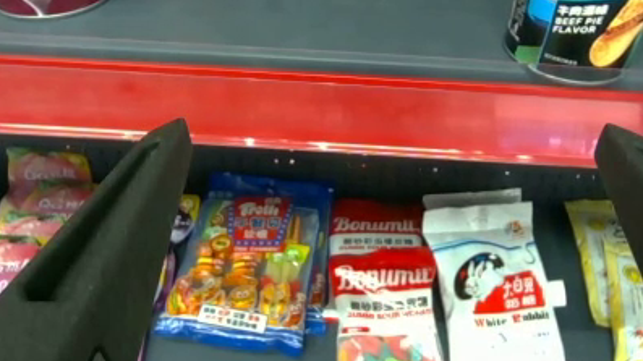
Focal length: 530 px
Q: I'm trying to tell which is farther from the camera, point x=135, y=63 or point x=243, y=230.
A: point x=243, y=230
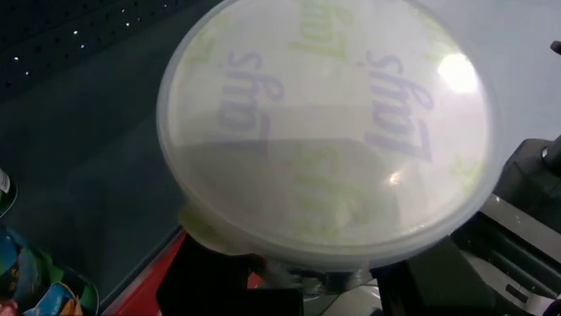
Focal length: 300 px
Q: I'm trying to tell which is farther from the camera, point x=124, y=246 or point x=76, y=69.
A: point x=76, y=69
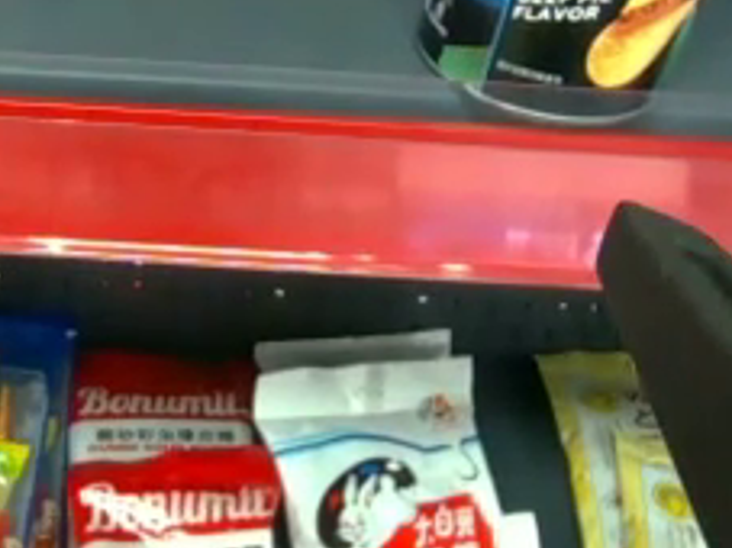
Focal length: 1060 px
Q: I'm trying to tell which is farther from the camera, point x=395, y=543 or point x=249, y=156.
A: point x=395, y=543
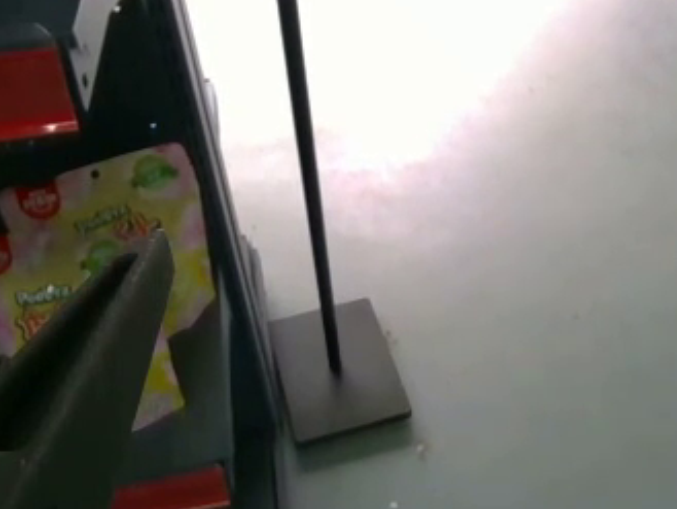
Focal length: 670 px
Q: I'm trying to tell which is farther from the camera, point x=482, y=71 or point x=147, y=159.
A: point x=482, y=71
